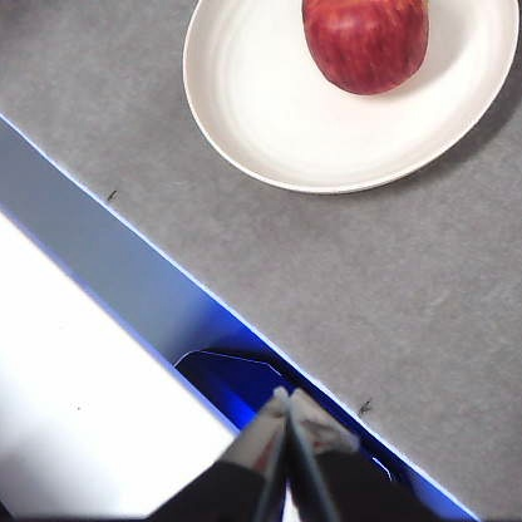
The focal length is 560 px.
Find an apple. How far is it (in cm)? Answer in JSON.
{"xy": [368, 44], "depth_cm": 29.6}
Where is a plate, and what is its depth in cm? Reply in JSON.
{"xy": [267, 109], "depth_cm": 36.7}
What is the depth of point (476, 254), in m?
0.316
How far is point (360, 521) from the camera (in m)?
0.078
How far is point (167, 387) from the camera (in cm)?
34.2
